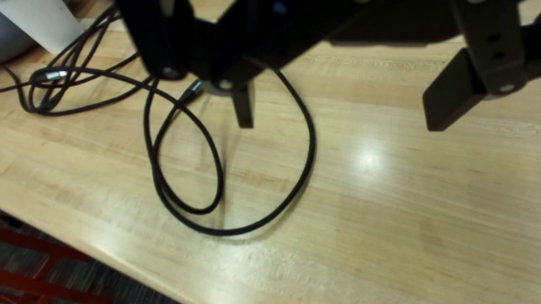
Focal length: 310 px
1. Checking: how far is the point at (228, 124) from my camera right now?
about 27.5 cm
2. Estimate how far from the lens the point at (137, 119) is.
about 30.7 cm
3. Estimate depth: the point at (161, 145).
about 28.3 cm
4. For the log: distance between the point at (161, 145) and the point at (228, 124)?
about 6.6 cm
